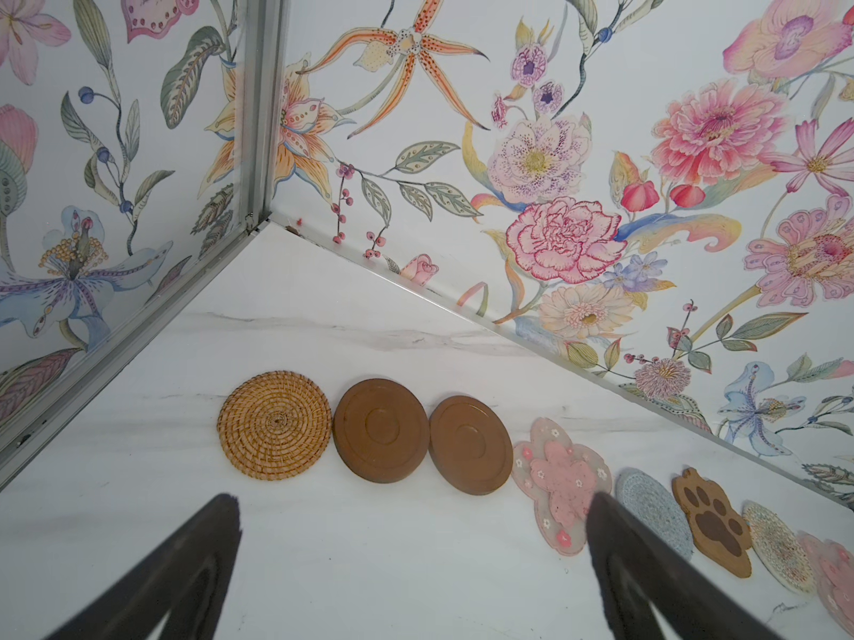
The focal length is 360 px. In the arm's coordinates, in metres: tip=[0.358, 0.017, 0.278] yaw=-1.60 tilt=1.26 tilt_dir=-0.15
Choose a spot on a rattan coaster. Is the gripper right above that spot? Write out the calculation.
Rattan coaster: at (274, 421)
Spot straight below the gripper: (287, 630)
Offset right in the picture ≈ -0.047 m
Offset up in the picture ≈ 0.151 m
Picture right, in the arm's axes = (cos(yaw), sin(yaw)) = (cos(-1.60), sin(-1.60)) = (-0.029, -1.000)
Picture up, in the arm's axes = (-sin(yaw), cos(yaw)) = (1.000, -0.029)
Move = offset right × picture right + offset up × picture up = -0.047 × (-0.029, -1.000) + 0.151 × (1.000, -0.029) = (0.152, 0.043) m
Goal = tip + move = (0.358, 0.017) + (0.152, 0.043) = (0.510, 0.060) m
Length of the move = √(0.152² + 0.043²) = 0.158 m
Lined up (within 0.02 m)? 0.158 ≥ 0.02, so no
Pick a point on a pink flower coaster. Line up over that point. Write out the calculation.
Pink flower coaster: at (559, 472)
Spot straight below the gripper: (287, 630)
Offset right in the picture ≈ 0.301 m
Offset up in the picture ≈ 0.150 m
Picture right, in the arm's axes = (cos(yaw), sin(yaw)) = (cos(-1.60), sin(-1.60)) = (-0.029, -1.000)
Picture up, in the arm's axes = (-sin(yaw), cos(yaw)) = (1.000, -0.029)
Move = offset right × picture right + offset up × picture up = 0.301 × (-0.029, -1.000) + 0.150 × (1.000, -0.029) = (0.141, -0.305) m
Goal = tip + move = (0.358, 0.017) + (0.141, -0.305) = (0.499, -0.288) m
Length of the move = √(0.141² + (-0.305)²) = 0.336 m
Lined up already (within 0.02 m)? 0.336 ≥ 0.02, so no
